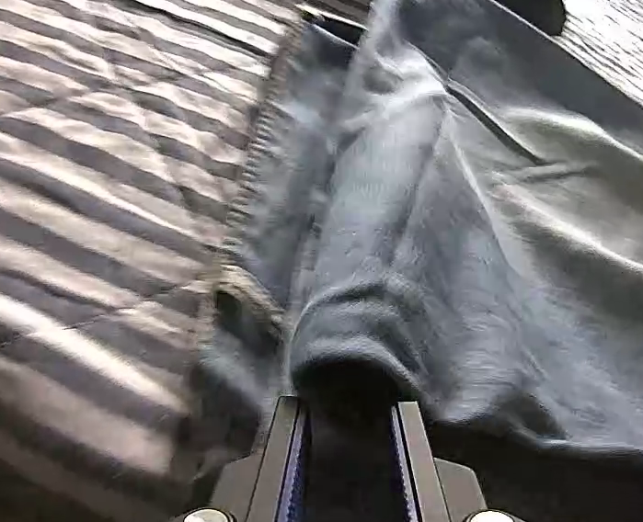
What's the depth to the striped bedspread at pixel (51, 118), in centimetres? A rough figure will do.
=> About 21cm.
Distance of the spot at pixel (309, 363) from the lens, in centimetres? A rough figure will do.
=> About 14cm.
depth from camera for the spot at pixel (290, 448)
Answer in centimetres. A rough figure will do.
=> About 10cm from the camera.
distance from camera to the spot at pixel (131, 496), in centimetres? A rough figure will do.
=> 15cm.
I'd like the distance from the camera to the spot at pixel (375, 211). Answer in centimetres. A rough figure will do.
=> It's roughly 17cm from the lens.
